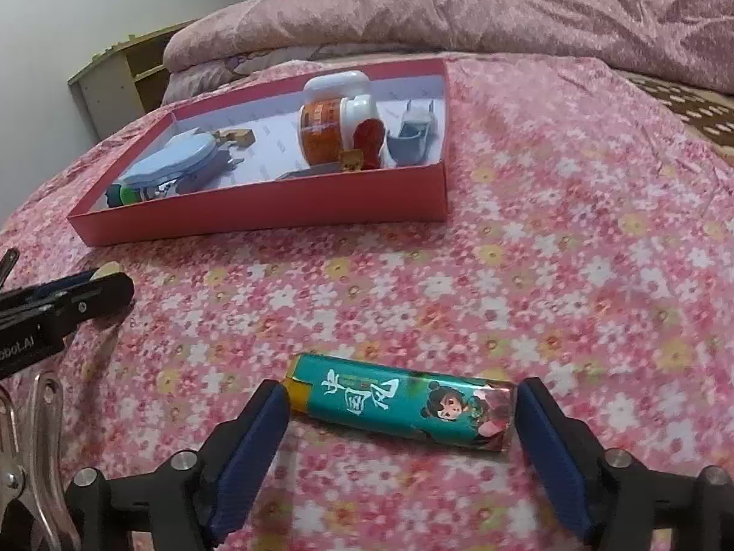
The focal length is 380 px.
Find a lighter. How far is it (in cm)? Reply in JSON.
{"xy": [418, 405], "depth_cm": 11.0}
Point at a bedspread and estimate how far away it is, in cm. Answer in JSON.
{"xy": [603, 259], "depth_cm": 14.3}
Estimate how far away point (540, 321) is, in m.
0.136
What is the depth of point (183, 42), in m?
0.679
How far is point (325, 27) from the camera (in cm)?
60.6
